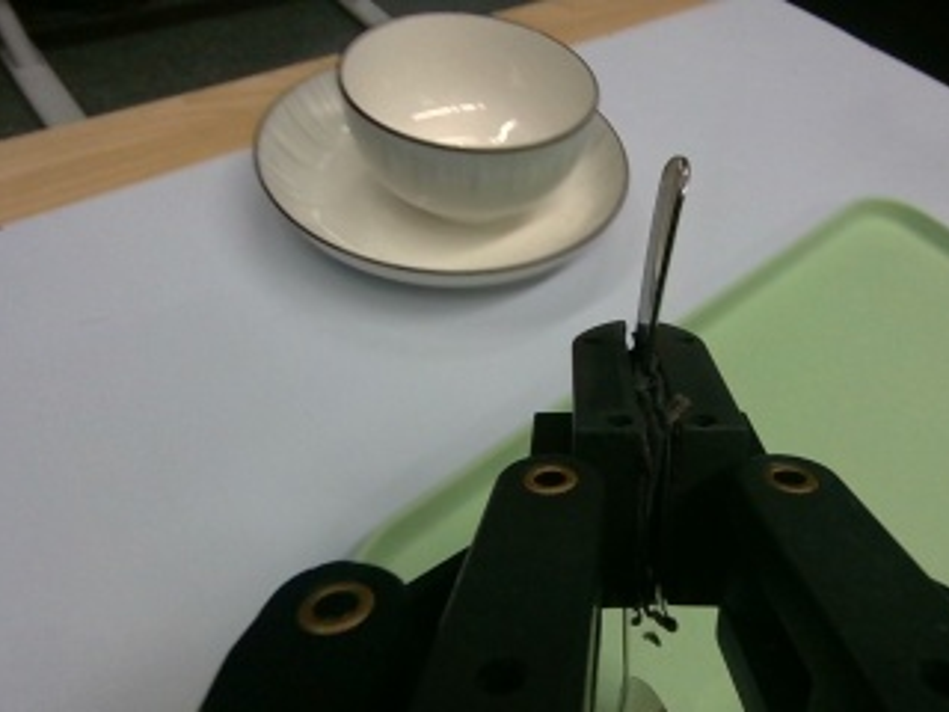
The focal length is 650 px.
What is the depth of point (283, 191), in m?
0.294
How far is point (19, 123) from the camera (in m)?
1.249
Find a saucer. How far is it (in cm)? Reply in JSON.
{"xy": [416, 247], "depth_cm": 31.1}
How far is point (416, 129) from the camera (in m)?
0.317
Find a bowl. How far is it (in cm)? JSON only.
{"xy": [470, 93], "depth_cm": 32.9}
